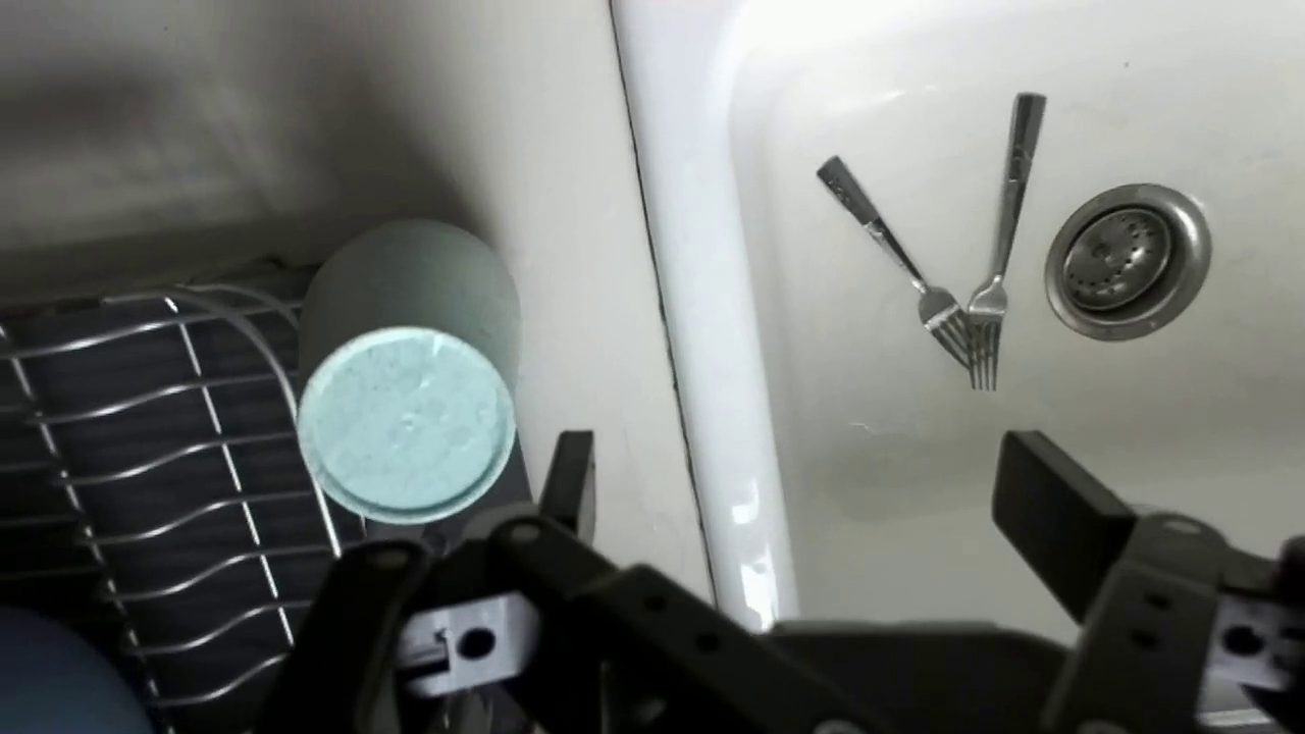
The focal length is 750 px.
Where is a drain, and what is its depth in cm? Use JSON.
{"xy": [1121, 260], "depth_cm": 54.9}
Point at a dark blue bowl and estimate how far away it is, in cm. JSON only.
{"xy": [61, 678], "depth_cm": 34.3}
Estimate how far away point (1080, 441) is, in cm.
58.1
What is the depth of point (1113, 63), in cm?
50.0
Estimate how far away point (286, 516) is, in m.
0.38
